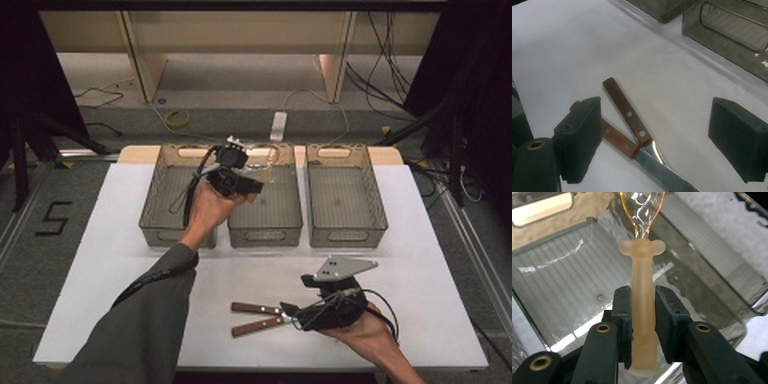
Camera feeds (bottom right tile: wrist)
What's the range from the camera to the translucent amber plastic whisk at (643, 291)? The scene depth at the translucent amber plastic whisk at (643, 291) is 8.3 cm.
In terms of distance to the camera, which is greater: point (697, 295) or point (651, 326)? Comparing point (651, 326) and point (697, 295), the more distant object is point (697, 295).
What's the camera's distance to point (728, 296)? Point (728, 296) appears at a camera distance of 18.9 cm.
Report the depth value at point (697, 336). Point (697, 336) has a depth from the camera of 6.4 cm.
